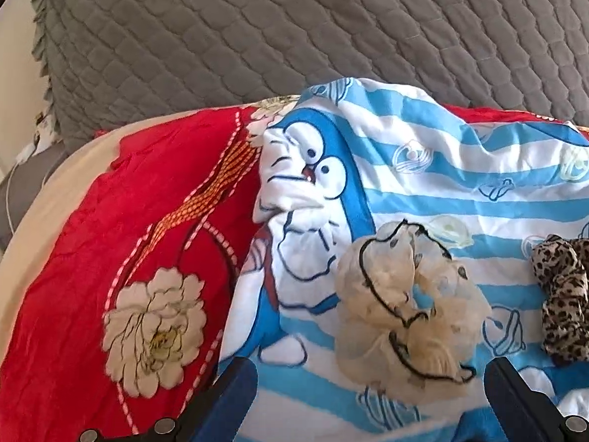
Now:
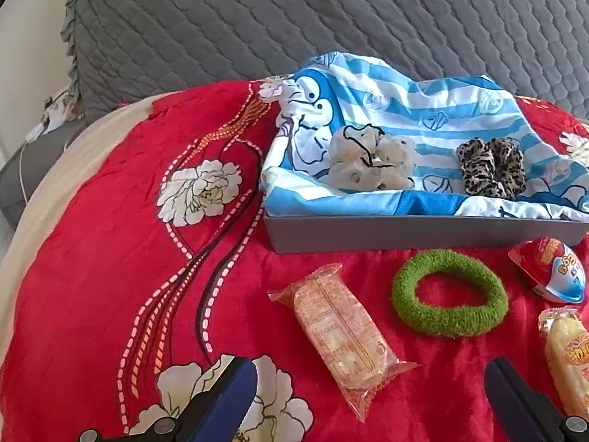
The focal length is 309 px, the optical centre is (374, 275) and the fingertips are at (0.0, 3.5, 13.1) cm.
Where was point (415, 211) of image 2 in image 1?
out of view
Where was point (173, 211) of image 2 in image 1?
[122, 365]
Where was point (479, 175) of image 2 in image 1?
[567, 322]
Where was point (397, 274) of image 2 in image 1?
out of view
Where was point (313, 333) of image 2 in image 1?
out of view
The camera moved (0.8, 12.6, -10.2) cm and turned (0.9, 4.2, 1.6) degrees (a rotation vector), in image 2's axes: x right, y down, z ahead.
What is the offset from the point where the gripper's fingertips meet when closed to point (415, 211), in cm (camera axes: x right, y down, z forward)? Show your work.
In image 1: out of view, so can't triangulate
Depth ≈ 22.7 cm
Right of the camera = (x − centre x) × depth / focal length = (415 − 374) × 22.7 / 309 = 3.0 cm
Down from the camera = (y − centre y) × depth / focal length = (211 − 275) × 22.7 / 309 = -4.7 cm
From the fingertips = (right, down, depth) − fingertips = (3.0, -4.7, 22.7) − (0.0, 3.5, 13.1) = (3.0, -8.2, 9.6) cm
Would closing now pinch that exact spot? no
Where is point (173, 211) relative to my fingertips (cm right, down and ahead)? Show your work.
In image 1: (122, 365)
Lens distortion: too large to triangulate
Depth ≈ 23.5 cm
Right of the camera ≈ -18.3 cm
Down from the camera ≈ -5.9 cm
From the fingertips = (right, down, depth) − fingertips = (-18.3, -5.9, 23.5) − (0.0, 3.5, 13.1) = (-18.3, -9.4, 10.4) cm
Would closing now pinch that exact spot? no
